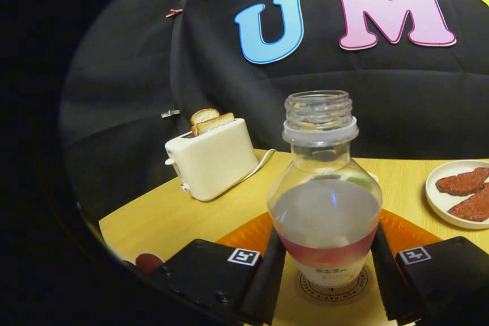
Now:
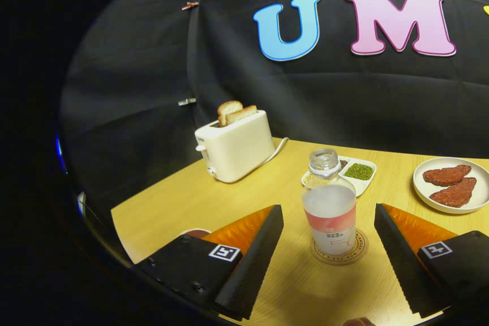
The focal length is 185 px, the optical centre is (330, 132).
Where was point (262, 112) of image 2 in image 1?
[240, 121]
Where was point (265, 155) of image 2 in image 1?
[246, 169]
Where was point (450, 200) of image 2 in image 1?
[475, 212]
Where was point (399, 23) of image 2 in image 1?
[391, 13]
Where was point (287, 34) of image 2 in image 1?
[270, 33]
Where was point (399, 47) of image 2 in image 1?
[394, 38]
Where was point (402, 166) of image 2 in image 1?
[408, 176]
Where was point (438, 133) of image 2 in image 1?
[445, 134]
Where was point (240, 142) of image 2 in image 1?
[215, 155]
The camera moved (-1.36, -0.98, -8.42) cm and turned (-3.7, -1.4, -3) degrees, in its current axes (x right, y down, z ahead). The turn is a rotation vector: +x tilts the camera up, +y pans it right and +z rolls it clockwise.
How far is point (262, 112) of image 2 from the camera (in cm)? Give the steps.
In image 1: (240, 121)
Lens distortion: too large to triangulate
Depth by eye ≈ 50.6 cm
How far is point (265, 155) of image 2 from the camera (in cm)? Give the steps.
In image 1: (246, 169)
Lens distortion: too large to triangulate
Depth by eye ≈ 52.0 cm
